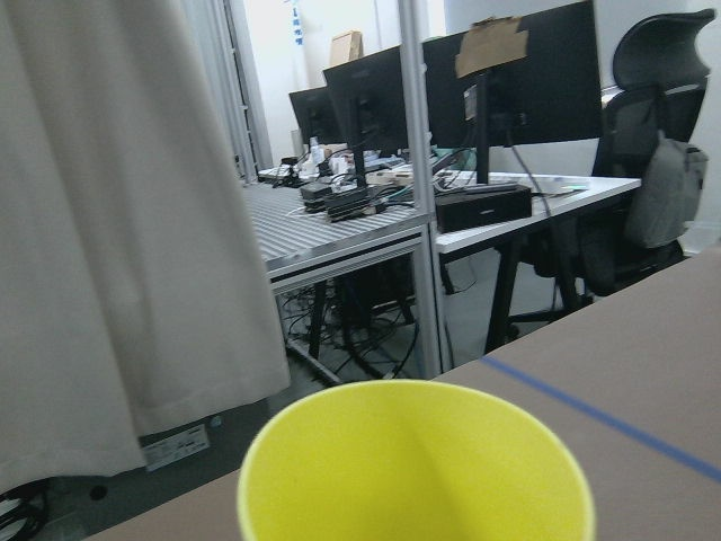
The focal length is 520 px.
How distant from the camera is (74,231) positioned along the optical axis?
78.2 cm

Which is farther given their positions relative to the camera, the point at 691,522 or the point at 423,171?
the point at 423,171

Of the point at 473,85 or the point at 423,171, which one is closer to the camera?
the point at 423,171

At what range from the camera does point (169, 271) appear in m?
0.850

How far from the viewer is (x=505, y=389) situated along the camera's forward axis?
0.389m

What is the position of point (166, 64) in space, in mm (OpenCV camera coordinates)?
(-283, -303, 761)

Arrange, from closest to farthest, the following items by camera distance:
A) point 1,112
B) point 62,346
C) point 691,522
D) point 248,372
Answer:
point 691,522 → point 1,112 → point 62,346 → point 248,372

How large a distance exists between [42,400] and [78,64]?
0.500 m

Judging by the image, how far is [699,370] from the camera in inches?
14.69

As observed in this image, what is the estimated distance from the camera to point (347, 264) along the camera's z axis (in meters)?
1.013

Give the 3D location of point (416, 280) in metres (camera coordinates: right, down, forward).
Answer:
(0.116, 0.015, 1.089)

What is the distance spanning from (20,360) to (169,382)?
0.221 metres

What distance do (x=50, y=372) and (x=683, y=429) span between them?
0.817 metres

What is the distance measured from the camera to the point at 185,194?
2.695ft

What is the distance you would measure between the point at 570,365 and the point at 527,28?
3.564ft

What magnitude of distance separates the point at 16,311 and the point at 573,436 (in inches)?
30.32

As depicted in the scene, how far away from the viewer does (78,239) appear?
2.589ft

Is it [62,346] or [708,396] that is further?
[62,346]

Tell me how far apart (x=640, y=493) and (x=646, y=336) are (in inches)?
7.29

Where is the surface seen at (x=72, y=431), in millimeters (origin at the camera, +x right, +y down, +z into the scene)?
(-449, 247, 813)

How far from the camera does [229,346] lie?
896 millimetres

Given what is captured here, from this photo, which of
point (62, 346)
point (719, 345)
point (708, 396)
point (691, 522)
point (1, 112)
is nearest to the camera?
point (691, 522)

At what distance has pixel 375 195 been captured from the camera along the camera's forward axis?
1.316 m
